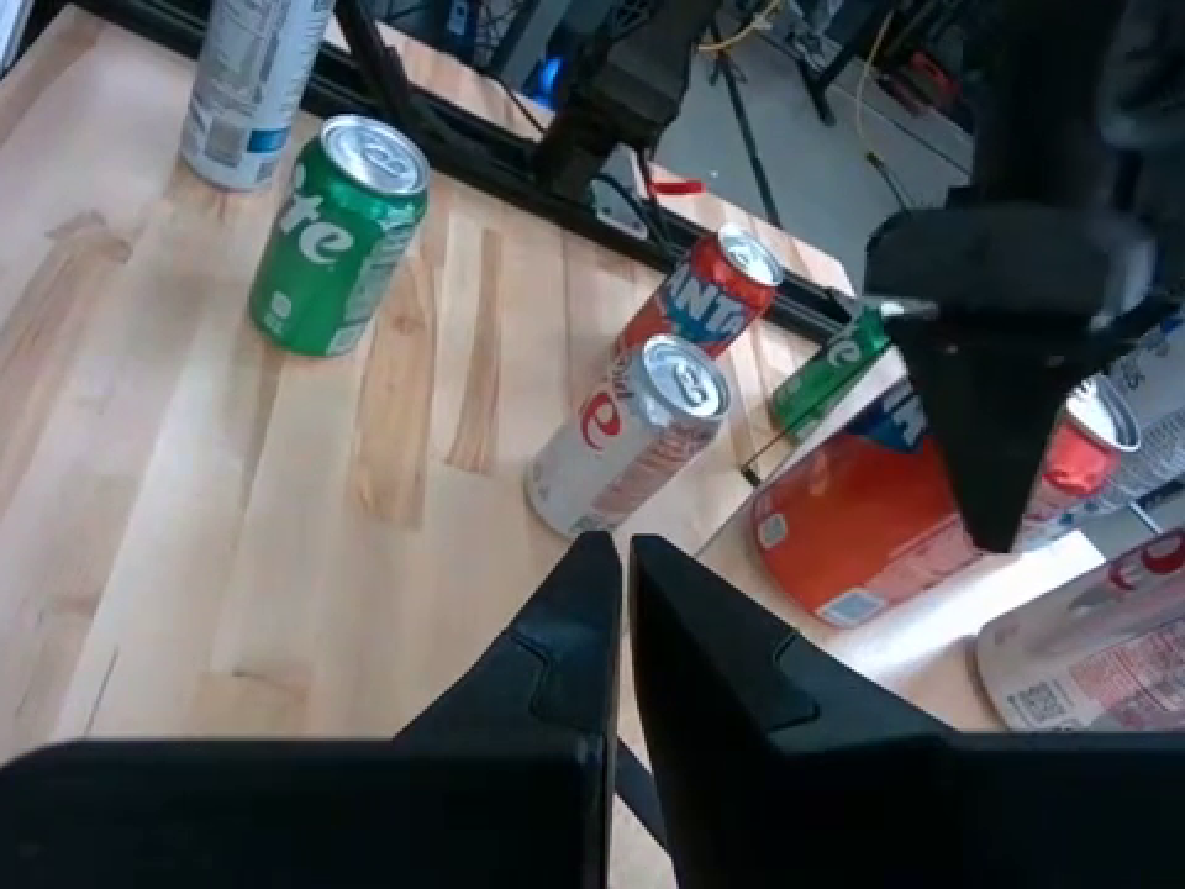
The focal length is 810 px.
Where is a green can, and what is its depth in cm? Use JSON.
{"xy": [351, 213], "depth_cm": 37.3}
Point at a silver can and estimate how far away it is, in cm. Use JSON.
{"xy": [648, 421], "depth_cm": 39.5}
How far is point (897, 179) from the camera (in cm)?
439.5
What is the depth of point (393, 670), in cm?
36.8
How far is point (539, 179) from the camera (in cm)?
65.6
